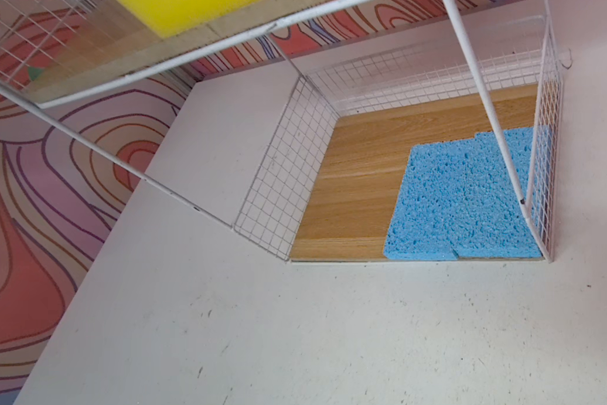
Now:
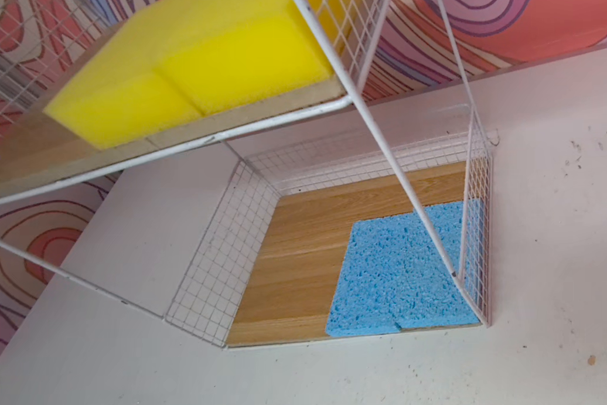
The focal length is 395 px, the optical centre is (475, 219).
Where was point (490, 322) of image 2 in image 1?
[552, 257]
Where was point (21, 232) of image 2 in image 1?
[110, 140]
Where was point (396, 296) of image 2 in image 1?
[454, 224]
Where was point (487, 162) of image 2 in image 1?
[558, 86]
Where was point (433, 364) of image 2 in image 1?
[490, 295]
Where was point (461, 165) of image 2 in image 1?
[531, 88]
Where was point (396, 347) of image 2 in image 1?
[453, 274]
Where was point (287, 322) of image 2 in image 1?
[346, 241]
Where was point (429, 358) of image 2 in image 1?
[486, 289]
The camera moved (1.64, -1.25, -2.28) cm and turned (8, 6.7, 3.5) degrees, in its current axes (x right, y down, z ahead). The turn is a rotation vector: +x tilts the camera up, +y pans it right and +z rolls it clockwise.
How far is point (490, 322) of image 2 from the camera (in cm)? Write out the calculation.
Same point in image 1: (552, 257)
Lens distortion: small, but non-square pixels can throw off triangulation
Depth: about 36.2 cm
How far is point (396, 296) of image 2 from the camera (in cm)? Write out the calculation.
Same point in image 1: (454, 224)
Lens distortion: small
Without the rotation = (454, 224) rotated by (-8, -6.7, -3.5) degrees = (409, 283)
Shift in x = 409 - 396 = 13 px
Pixels from centre = 409 - 475 = -66 px
Depth = (focal length * move right - pixels from centre * move ahead) / shift = (395 * 1.64 - (-66) * (-2.28)) / 13 = (647.8 - 150.48) / 13 = 497.32 / 13 = 38.3 cm
